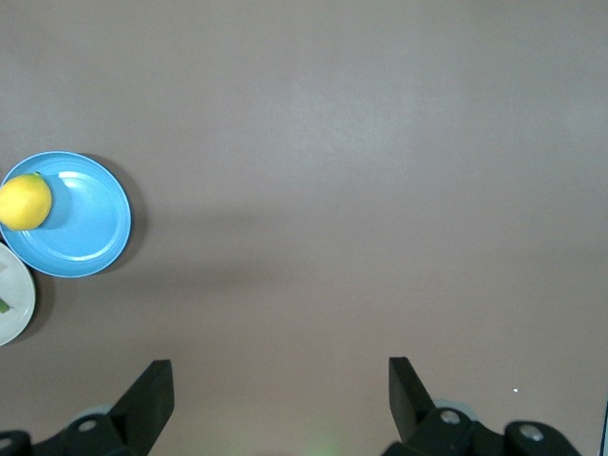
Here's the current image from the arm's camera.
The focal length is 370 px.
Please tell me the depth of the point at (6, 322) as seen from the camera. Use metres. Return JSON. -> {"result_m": 0.591}
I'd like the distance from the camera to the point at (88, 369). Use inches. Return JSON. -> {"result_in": 25.0}
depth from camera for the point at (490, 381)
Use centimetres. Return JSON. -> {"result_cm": 68.4}
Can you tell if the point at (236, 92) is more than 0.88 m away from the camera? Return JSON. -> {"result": false}
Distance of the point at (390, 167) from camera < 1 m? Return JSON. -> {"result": true}
